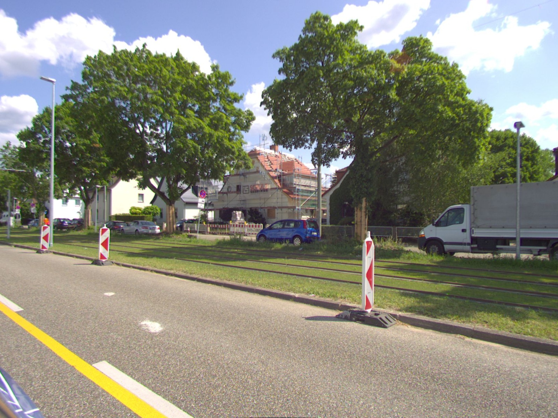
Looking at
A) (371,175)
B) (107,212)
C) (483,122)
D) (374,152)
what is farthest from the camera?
(107,212)

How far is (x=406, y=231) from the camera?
2497 cm

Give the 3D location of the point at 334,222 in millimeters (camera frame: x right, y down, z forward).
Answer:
(5334, 1285, 33080)

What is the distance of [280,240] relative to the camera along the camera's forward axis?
19572mm

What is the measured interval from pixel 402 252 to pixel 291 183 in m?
25.1

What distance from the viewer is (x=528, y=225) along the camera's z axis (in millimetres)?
12060

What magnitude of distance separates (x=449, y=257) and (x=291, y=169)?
28.4 metres

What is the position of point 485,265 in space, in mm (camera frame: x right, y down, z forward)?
(6651, 1755, 11180)

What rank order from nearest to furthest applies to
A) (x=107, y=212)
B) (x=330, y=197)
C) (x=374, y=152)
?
(x=374, y=152) < (x=330, y=197) < (x=107, y=212)

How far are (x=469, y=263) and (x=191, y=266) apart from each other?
9046mm

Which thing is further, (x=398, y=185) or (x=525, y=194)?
(x=398, y=185)

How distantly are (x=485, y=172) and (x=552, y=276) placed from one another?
13.0 m

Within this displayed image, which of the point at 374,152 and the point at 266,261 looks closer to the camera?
the point at 266,261

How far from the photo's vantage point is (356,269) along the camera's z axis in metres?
10.7

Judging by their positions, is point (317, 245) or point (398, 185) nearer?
point (317, 245)

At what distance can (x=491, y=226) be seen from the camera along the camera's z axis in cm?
1281

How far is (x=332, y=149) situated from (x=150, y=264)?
11082mm

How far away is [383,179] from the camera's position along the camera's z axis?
22990 millimetres

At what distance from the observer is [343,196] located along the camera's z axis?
3259cm

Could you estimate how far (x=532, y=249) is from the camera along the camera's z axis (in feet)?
40.4

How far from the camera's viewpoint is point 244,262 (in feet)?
41.0

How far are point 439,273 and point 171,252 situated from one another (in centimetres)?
1128

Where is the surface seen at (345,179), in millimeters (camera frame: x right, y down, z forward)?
(6214, -2658, 32554)
